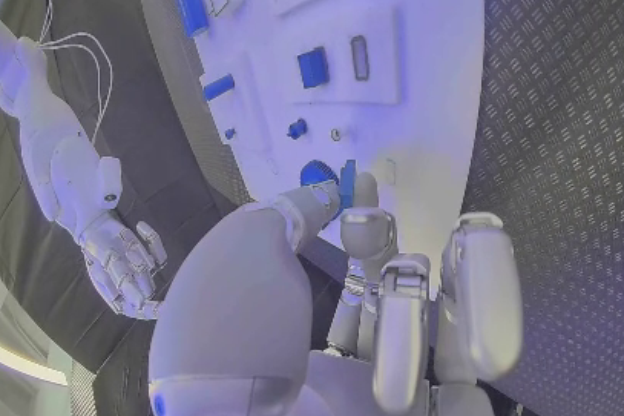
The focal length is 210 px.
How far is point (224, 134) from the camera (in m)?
0.32
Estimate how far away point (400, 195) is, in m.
0.17
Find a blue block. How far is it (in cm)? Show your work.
Pixel: (315, 71)
Edges: (310, 50), (317, 85)
Apparent size = √((317 − 310)² + (85 − 50)²) = 36 px
Physical size ≈ 2.2 cm
Distance = focal length × physical size ÷ apparent size = 210 × 2.2 ÷ 36 = 12.8 cm
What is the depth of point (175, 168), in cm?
112.6
